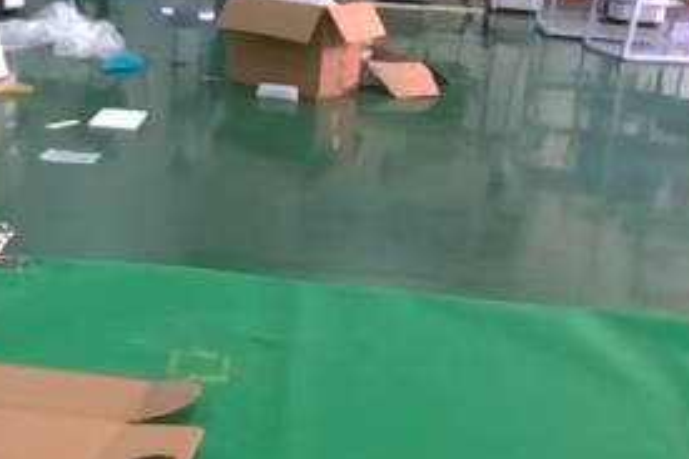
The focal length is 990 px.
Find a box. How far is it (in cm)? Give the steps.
Location: (299, 46)
Endpoints: (226, 39), (361, 52)
Size in pixels = sqrt((361 - 226)**2 + (52 - 39)**2) = 136 px
Physical size ~ 58.1 cm
Distance = focal length * physical size / size in pixels = 990 * 58.1 / 136 = 422.9 cm
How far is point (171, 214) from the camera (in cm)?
294.0
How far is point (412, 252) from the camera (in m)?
2.800
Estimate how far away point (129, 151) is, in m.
3.414
